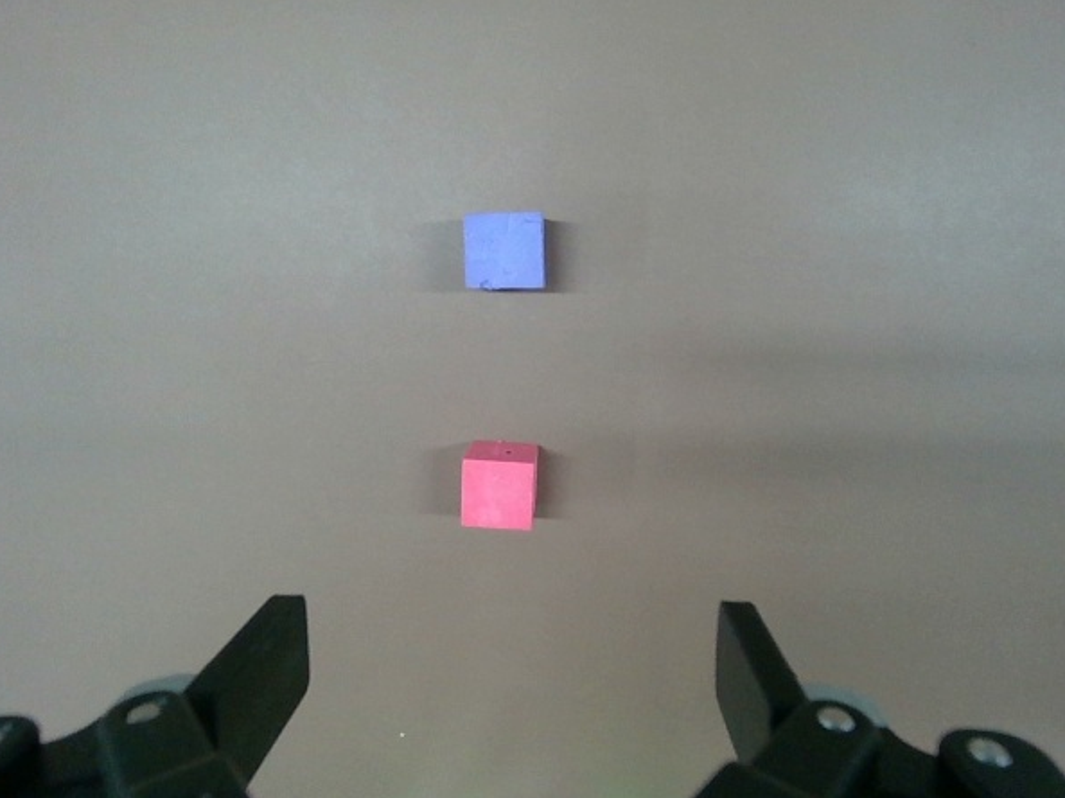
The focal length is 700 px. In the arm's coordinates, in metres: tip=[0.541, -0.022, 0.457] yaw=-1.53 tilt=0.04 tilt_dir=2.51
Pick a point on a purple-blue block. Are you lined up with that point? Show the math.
Purple-blue block: at (501, 239)
Going straight down, the gripper lands at: (558, 386)
Error right in the picture ≈ -0.040 m
Error up in the picture ≈ 0.126 m
Picture right, in the arm's axes = (cos(yaw), sin(yaw)) = (cos(-1.53), sin(-1.53)) = (0.041, -0.999)
Picture up, in the arm's axes = (-sin(yaw), cos(yaw)) = (0.999, 0.041)
Move = error right × picture right + error up × picture up = -0.040 × (0.041, -0.999) + 0.126 × (0.999, 0.041) = (0.124, 0.045) m
New position = tip + move = (0.541, -0.022) + (0.124, 0.045) = (0.665, 0.023) m
Distance to move = √(0.124² + 0.045²) = 0.132 m
Lined up (within 0.02 m)? 0.132 ≥ 0.02, so no
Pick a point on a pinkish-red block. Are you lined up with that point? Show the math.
Pinkish-red block: at (498, 496)
Going straight down, the gripper lands at: (558, 386)
Error right in the picture ≈ -0.050 m
Error up in the picture ≈ -0.084 m
Picture right, in the arm's axes = (cos(yaw), sin(yaw)) = (cos(-1.53), sin(-1.53)) = (0.041, -0.999)
Picture up, in the arm's axes = (-sin(yaw), cos(yaw)) = (0.999, 0.041)
Move = error right × picture right + error up × picture up = -0.050 × (0.041, -0.999) + (-0.084) × (0.999, 0.041) = (-0.086, 0.047) m
New position = tip + move = (0.541, -0.022) + (-0.086, 0.047) = (0.455, 0.025) m
Distance to move = √((-0.086)² + 0.047²) = 0.098 m
Lined up (within 0.02 m)? 0.098 ≥ 0.02, so no
